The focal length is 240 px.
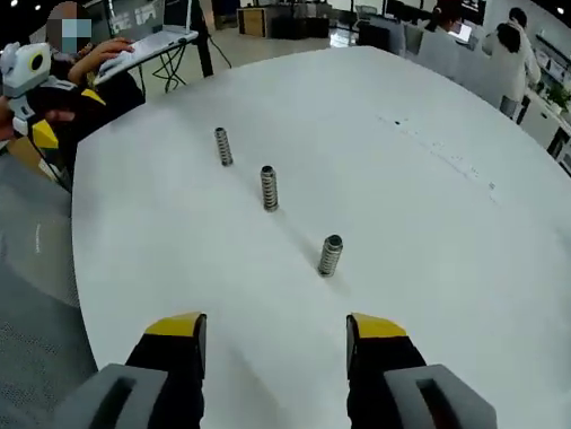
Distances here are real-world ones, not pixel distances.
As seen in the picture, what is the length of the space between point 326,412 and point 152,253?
0.245 metres

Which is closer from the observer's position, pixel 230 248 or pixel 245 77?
pixel 230 248

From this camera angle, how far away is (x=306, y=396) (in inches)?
6.24

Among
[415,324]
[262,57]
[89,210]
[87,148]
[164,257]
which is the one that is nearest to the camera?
[415,324]

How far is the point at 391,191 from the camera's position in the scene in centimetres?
29.8

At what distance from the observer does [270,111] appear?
426 millimetres

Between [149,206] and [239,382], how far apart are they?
0.807 feet

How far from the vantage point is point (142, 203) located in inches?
11.43

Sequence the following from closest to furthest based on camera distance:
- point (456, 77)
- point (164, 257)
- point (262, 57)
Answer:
point (164, 257) < point (456, 77) < point (262, 57)

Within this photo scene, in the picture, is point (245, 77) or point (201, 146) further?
point (245, 77)

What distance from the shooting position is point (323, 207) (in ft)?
0.924

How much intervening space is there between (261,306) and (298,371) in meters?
0.071

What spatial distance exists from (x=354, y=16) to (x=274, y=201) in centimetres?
579.9

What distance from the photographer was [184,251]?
0.246 metres

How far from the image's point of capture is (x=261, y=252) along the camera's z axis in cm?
24.6

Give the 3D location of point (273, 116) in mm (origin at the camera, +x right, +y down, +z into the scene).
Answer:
(-20, -179, 413)

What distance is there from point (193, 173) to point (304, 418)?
0.326 metres

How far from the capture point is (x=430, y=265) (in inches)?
9.07

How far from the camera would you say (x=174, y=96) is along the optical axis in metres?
0.513

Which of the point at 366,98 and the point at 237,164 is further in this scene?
the point at 366,98

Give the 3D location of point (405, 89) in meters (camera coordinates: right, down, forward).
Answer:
(0.332, -0.337, 0.528)

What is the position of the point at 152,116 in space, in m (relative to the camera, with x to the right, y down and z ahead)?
(-0.298, -0.223, 0.449)

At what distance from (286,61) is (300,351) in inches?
29.70
